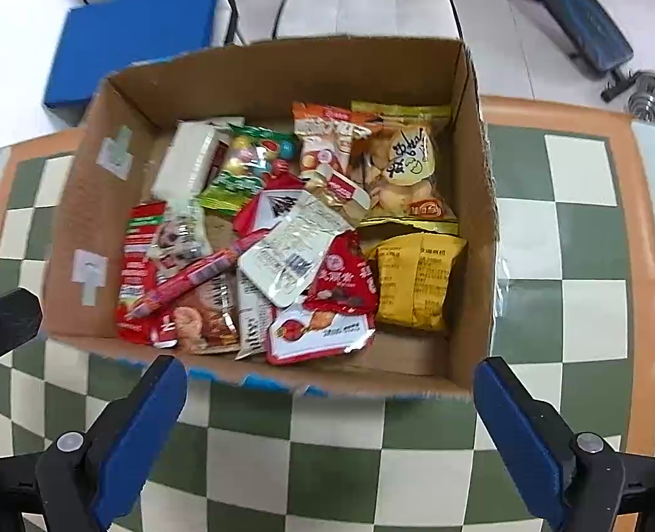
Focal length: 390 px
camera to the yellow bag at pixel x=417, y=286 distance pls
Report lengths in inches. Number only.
10.8

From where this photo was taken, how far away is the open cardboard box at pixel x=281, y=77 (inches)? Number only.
12.4

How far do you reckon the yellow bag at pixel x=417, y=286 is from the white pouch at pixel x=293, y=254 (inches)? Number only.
4.0

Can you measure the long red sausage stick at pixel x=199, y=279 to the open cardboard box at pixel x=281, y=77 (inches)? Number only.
7.5

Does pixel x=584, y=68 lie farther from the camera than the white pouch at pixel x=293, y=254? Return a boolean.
true

